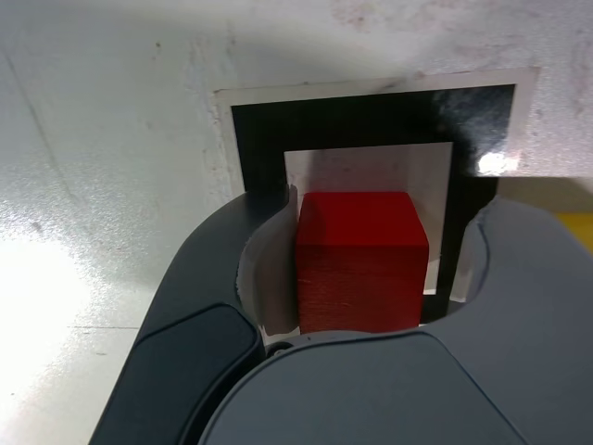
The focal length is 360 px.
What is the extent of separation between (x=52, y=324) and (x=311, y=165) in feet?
0.565

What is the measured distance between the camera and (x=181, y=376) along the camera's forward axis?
0.206ft

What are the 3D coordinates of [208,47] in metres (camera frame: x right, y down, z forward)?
(-0.029, -0.060, 0.123)

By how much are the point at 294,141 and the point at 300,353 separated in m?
0.092

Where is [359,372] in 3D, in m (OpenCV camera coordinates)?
(0.010, 0.023, 0.056)

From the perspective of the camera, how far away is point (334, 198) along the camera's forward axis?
0.138 metres

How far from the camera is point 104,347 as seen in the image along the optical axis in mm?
204

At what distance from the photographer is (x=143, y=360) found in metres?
0.066

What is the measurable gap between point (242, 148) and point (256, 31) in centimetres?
4.1

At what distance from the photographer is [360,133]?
0.132 meters

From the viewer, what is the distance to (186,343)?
68 mm

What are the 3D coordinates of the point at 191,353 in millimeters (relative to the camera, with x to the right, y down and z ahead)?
(-19, 24, 66)

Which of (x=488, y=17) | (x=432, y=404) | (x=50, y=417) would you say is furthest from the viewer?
(x=50, y=417)

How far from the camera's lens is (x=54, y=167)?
15.1 cm

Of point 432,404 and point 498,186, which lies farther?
point 498,186

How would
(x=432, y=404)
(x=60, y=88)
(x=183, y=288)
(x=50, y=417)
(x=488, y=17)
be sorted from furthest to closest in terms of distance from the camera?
(x=50, y=417)
(x=60, y=88)
(x=488, y=17)
(x=183, y=288)
(x=432, y=404)

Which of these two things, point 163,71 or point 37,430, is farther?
point 37,430

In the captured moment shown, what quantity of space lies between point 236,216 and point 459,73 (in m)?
0.087

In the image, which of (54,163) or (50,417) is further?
(50,417)

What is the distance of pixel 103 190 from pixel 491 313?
0.495 ft

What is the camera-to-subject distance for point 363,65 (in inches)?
4.75

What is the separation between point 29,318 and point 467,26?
0.248m

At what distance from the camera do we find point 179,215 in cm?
15.7
